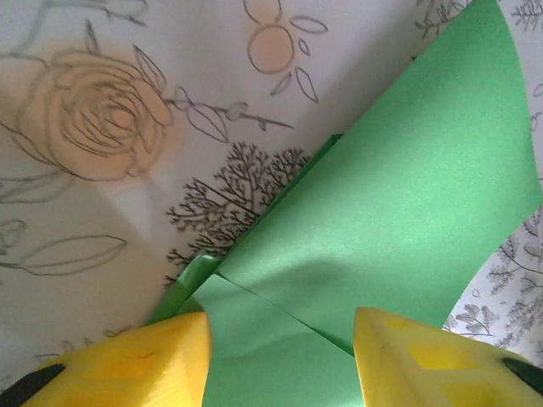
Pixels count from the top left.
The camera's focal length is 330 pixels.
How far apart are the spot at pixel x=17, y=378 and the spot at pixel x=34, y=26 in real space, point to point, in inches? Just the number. 3.0
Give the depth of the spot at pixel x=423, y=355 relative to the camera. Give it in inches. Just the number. 2.8
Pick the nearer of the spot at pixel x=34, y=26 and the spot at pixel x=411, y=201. spot at pixel x=34, y=26
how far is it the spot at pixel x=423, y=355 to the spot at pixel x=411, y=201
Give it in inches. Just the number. 2.1
